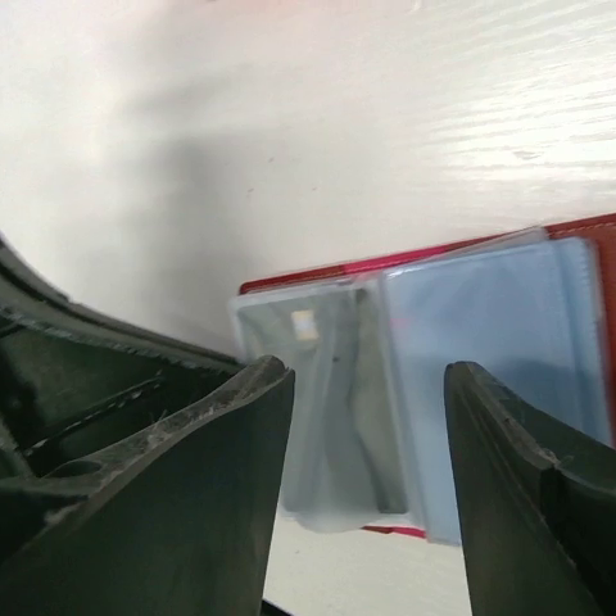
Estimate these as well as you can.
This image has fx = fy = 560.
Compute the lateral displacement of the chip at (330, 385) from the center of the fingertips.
0.6 inches to the left or so.

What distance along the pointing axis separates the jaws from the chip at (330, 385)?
About 1.1 inches, forward only.

